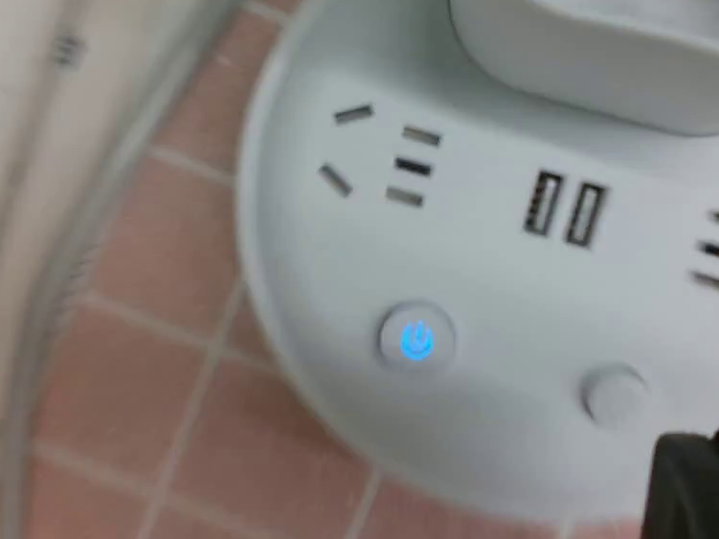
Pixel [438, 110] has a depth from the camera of 17.2 cm.
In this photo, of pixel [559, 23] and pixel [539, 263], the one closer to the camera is pixel [559, 23].
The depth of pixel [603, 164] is 17.1 cm.
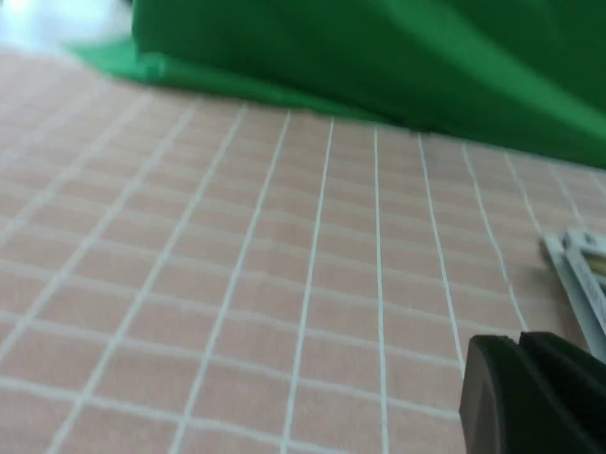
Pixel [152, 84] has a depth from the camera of 65.2 cm.
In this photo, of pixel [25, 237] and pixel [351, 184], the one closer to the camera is pixel [25, 237].
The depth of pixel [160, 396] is 30.2 cm.
